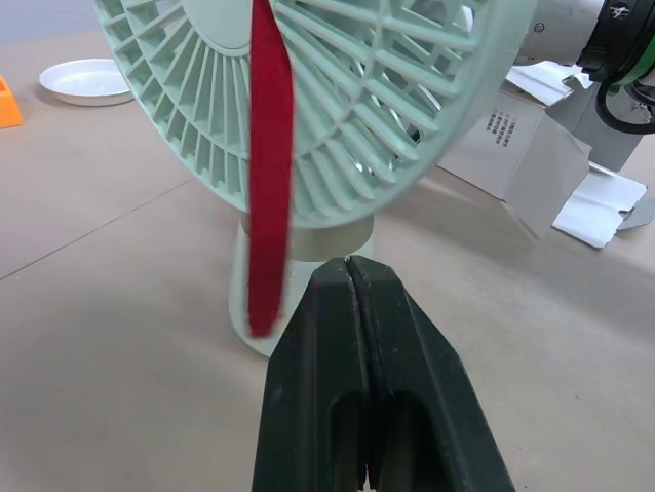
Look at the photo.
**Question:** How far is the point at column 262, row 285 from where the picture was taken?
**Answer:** 8.4 cm.

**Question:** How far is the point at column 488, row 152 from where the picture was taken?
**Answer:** 33.7 cm.

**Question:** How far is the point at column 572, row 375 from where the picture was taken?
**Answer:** 21.5 cm.

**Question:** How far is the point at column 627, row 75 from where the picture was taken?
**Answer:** 24.3 cm.

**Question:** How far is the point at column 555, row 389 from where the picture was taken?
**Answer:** 20.7 cm.

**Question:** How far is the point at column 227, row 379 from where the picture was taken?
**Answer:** 19.1 cm.

